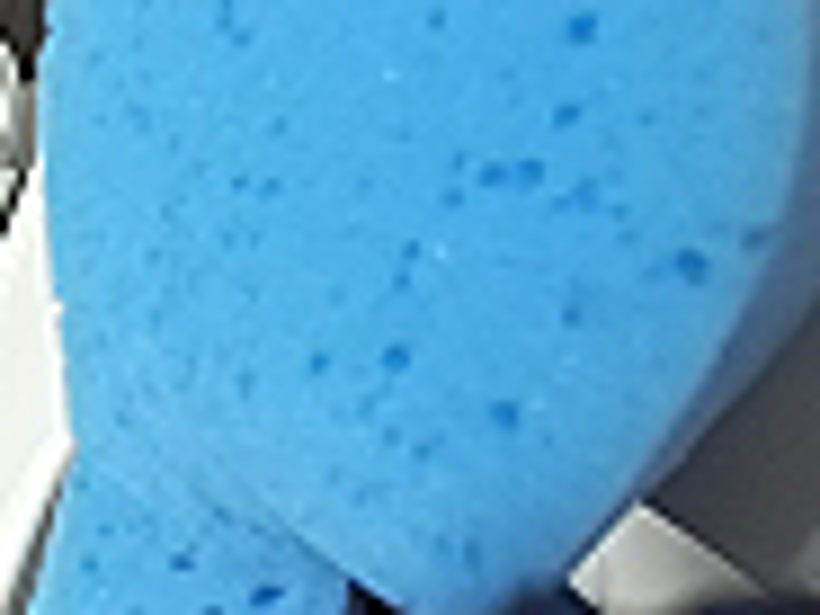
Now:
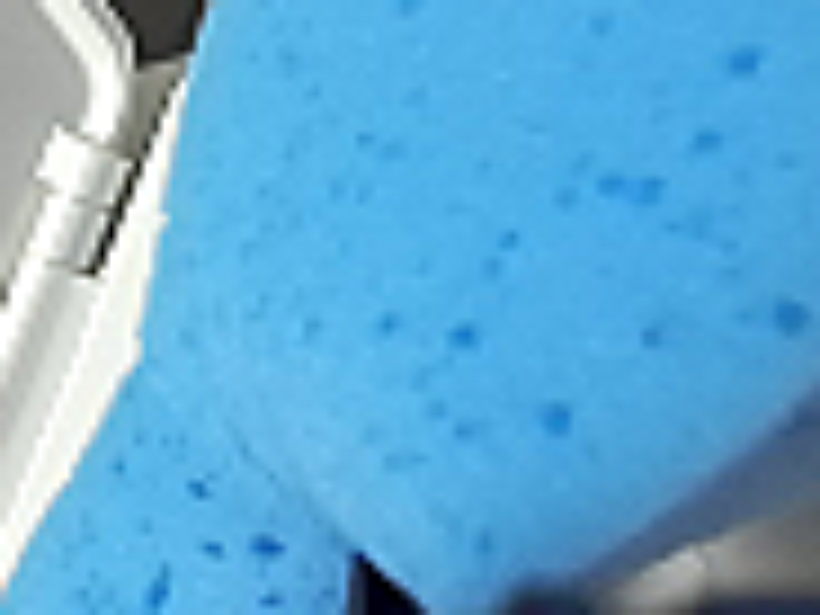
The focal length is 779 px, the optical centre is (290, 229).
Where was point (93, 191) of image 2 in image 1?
out of view
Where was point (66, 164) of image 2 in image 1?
out of view
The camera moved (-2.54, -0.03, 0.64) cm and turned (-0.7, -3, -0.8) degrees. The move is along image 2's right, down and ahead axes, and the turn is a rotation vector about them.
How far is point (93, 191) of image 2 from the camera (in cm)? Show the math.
Same point in image 1: out of view, so can't triangulate
Depth by eye ~ 25.8 cm
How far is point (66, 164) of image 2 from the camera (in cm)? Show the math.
Same point in image 1: out of view, so can't triangulate
Depth by eye ~ 26.0 cm
